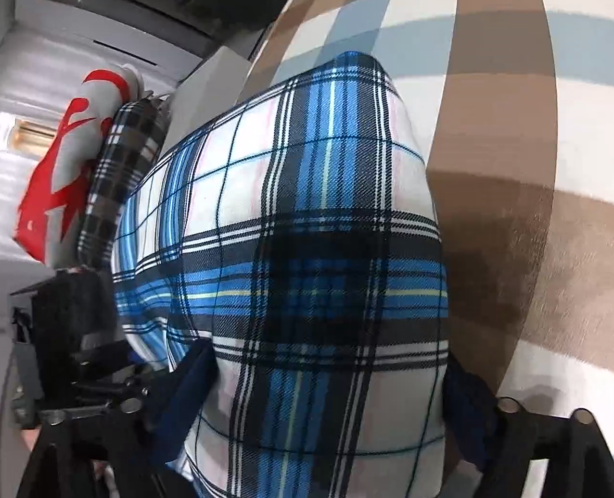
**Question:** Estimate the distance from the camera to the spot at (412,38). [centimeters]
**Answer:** The spot at (412,38) appears at a camera distance of 14.2 centimetres.

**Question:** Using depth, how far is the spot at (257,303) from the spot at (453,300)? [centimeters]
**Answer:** The estimated distance from the spot at (453,300) to the spot at (257,303) is 7.6 centimetres.

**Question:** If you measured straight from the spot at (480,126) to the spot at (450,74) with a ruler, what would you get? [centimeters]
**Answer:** The direct distance between the spot at (480,126) and the spot at (450,74) works out to 3.9 centimetres.

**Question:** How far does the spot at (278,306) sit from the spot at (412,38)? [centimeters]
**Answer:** A string stretched from the spot at (412,38) to the spot at (278,306) would measure 17.5 centimetres.

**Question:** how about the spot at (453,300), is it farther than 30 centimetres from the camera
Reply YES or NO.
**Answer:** NO

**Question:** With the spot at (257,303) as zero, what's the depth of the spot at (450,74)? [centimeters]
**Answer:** Compared with the spot at (257,303), the spot at (450,74) is farther from the lens by 3.5 centimetres.

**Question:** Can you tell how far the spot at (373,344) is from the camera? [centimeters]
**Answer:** Looking through the camera, the spot at (373,344) is about 7.8 centimetres away.

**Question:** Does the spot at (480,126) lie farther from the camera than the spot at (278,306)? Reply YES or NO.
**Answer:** YES

